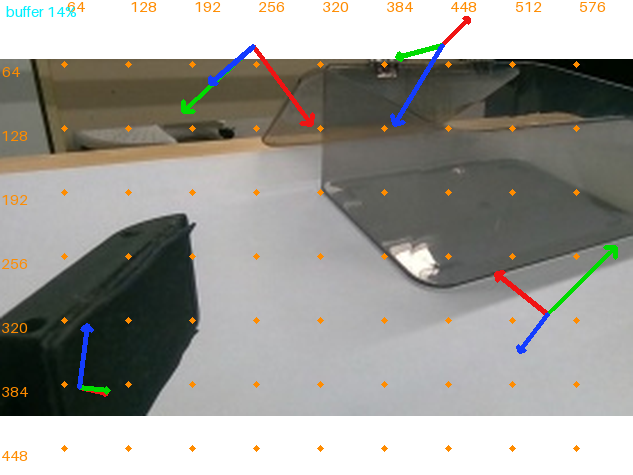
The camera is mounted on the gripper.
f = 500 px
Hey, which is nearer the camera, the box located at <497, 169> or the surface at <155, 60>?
The box located at <497, 169>

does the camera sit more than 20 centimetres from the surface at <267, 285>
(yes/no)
Yes

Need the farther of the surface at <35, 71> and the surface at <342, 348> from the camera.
The surface at <35, 71>

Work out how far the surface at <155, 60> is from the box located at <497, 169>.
About 130.2 centimetres

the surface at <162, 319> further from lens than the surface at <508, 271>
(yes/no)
No

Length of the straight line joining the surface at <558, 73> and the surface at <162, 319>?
About 44.5 centimetres

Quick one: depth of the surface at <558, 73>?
About 41.8 centimetres

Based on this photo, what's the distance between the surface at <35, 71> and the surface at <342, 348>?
About 130.9 centimetres

